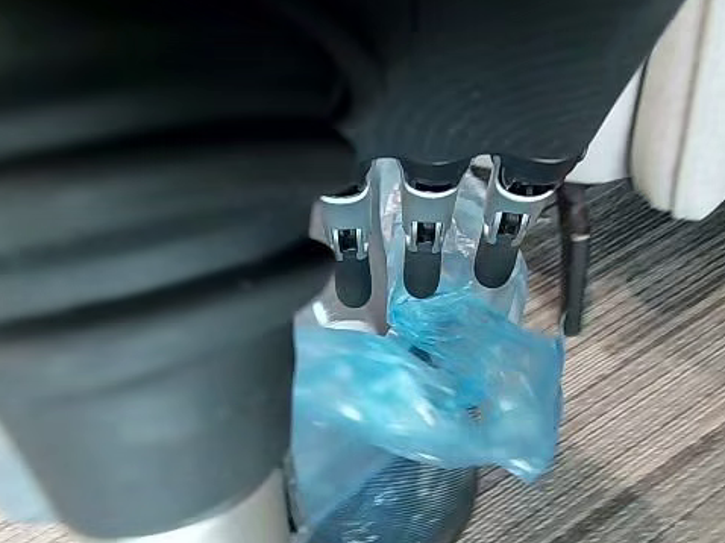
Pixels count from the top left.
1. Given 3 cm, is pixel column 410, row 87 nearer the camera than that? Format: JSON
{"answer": false}
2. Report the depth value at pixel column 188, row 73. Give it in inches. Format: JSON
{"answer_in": 1.9}
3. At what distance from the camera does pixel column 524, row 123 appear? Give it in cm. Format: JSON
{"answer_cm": 7.1}
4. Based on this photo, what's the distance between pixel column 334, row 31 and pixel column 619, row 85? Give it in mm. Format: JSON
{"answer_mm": 42}
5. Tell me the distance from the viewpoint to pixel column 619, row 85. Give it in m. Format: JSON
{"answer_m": 0.067}
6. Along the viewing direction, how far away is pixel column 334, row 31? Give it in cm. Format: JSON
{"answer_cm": 5.4}
